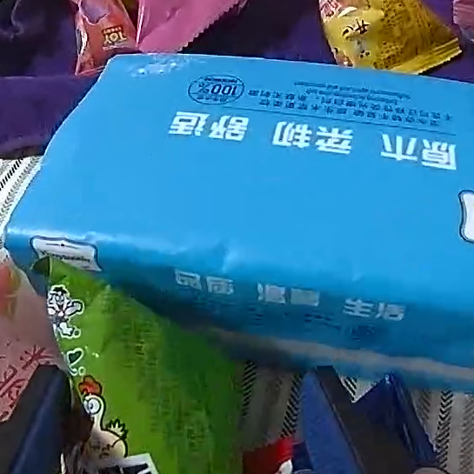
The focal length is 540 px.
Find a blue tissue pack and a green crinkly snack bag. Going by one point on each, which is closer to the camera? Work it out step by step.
Blue tissue pack: pixel (306, 211), depth ~ 12.5 cm
Green crinkly snack bag: pixel (144, 446), depth ~ 9.8 cm
Comparison: 9.8 < 12.5
Closer to the camera: green crinkly snack bag
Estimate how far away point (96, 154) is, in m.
0.147
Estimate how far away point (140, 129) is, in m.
0.149
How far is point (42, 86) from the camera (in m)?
0.213
